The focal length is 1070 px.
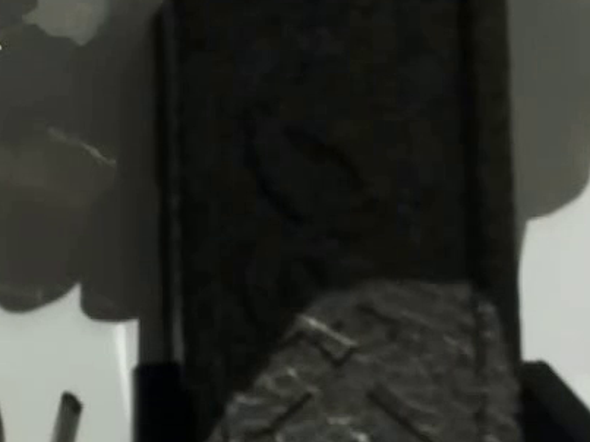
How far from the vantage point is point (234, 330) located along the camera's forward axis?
0.471 ft

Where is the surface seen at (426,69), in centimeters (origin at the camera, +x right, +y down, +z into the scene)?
(1.8, -2.1, 15.4)

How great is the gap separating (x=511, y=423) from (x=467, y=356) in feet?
0.035

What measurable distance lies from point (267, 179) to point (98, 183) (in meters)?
0.036

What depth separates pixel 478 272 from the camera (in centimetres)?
15.1

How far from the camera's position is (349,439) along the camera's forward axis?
14.4cm

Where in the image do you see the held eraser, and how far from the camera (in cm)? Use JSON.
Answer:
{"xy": [346, 129], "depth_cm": 15.1}

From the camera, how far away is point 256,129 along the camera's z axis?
0.148m

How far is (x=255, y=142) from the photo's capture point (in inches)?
5.82

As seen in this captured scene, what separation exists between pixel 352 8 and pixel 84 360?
0.225ft

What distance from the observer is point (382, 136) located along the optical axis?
151 millimetres

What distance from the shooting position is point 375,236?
14.9cm

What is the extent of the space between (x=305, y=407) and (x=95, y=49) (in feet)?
0.221

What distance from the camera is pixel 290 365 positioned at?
144 mm

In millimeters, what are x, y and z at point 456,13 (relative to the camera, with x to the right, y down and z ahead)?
(22, -28, 156)
